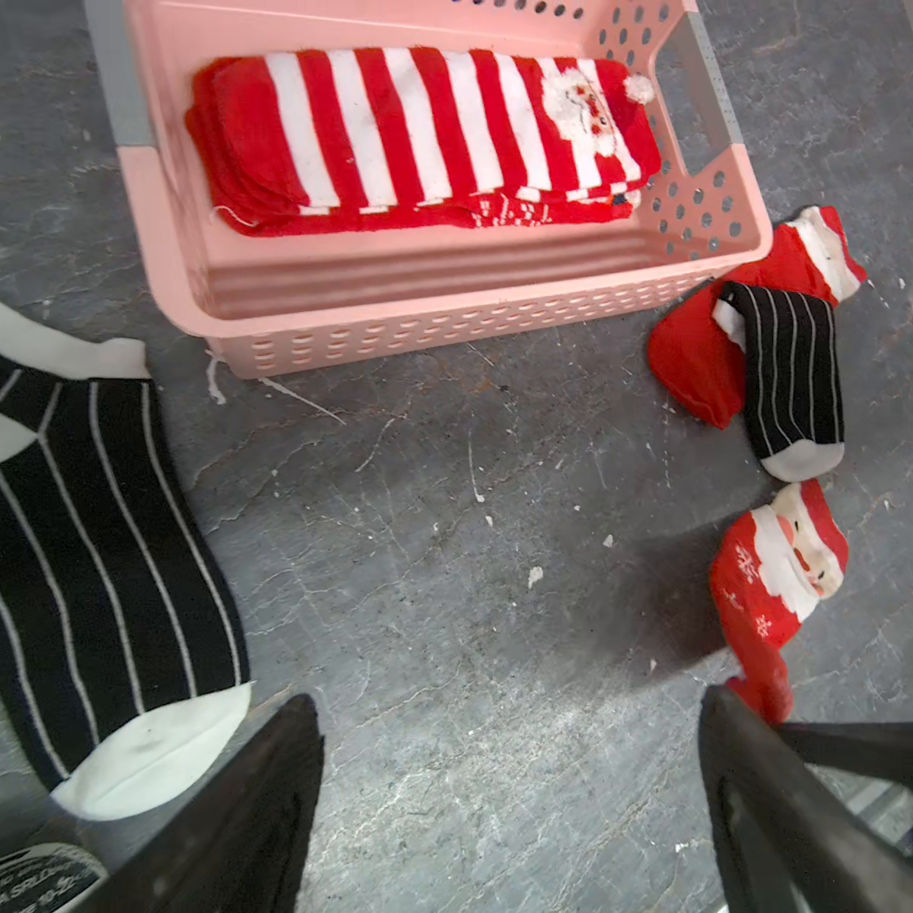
Question: Give a pixel on a red sock, and its distance along the optical axis in millimetres. It may not be in the frame, in which case answer 'skip'.
Answer: x=691, y=365, 344 millimeters

